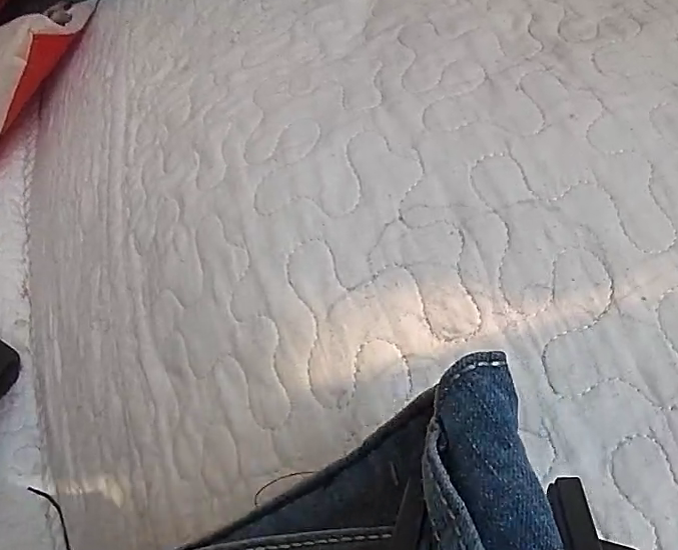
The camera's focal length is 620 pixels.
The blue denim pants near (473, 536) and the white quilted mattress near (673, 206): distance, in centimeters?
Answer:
12.9 centimeters
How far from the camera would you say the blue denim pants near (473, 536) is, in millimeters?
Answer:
99 millimeters
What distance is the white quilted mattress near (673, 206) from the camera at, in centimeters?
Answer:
17.1 centimeters
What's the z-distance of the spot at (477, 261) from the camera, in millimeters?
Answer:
186 millimeters
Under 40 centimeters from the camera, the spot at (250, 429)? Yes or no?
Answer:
yes
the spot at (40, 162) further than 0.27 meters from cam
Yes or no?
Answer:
yes
